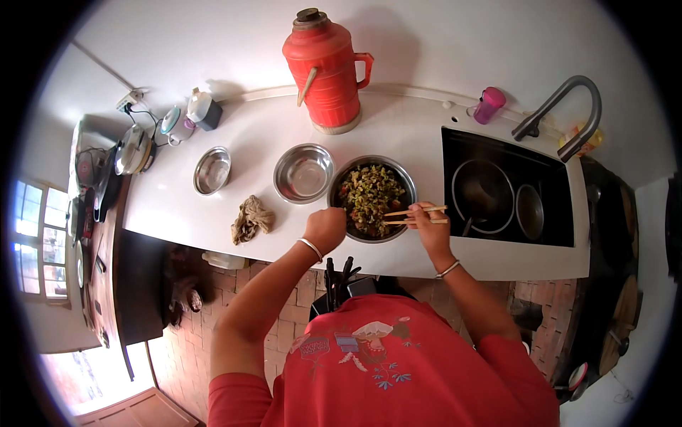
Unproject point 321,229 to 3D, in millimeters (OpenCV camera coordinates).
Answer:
(-51, 4, 389)

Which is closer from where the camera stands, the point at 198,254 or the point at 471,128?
the point at 471,128

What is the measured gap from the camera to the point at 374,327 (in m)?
0.308

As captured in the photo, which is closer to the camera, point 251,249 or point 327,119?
point 327,119

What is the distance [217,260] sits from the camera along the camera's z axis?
43.51 inches

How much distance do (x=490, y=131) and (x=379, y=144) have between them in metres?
0.408

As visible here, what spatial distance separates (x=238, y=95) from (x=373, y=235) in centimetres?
72.6

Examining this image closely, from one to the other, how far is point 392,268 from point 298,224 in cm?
28.0

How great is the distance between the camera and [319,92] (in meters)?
0.450

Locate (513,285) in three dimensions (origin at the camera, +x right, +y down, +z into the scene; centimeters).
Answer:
(110.2, 38.9, 113.0)

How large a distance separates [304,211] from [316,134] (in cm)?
24.9

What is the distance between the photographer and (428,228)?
0.400m

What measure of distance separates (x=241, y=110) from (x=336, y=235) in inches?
26.30

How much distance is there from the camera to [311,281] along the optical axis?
1321mm

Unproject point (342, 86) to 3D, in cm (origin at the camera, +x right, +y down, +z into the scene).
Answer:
(-1.8, -32.9, 43.4)

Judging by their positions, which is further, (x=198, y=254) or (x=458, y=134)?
(x=198, y=254)

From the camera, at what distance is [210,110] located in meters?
0.608

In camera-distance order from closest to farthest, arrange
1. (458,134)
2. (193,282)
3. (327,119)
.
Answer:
(327,119) → (458,134) → (193,282)

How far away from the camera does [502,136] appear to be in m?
0.582

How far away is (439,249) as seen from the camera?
0.391 m

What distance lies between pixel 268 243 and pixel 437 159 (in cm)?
55.8

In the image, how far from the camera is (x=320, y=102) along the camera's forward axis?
48.3 centimetres

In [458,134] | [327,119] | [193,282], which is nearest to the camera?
[327,119]
